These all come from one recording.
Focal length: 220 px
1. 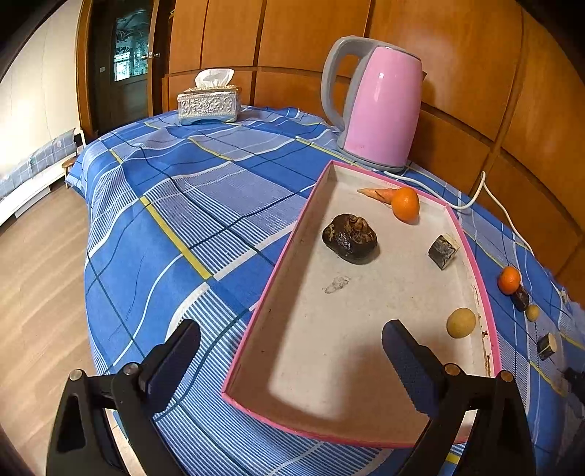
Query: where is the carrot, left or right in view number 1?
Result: right
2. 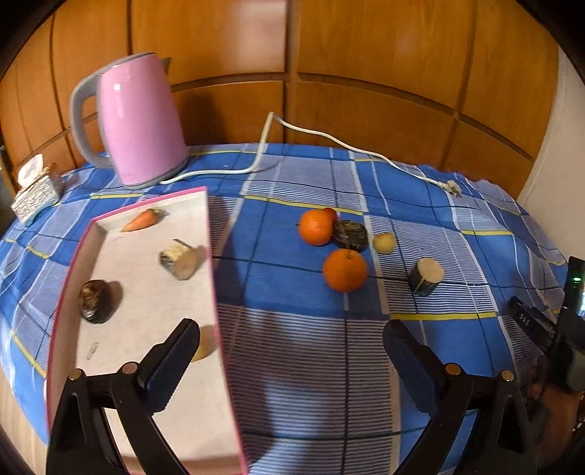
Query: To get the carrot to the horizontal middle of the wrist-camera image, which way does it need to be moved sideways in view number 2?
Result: right
